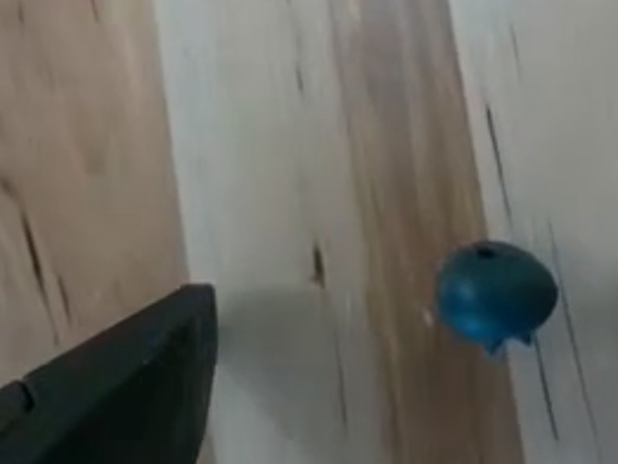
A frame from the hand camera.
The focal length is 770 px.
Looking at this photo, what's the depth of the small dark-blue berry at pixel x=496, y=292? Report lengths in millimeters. 102 mm or so.
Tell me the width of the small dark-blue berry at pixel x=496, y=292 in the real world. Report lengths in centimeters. It's about 1.6 cm across.
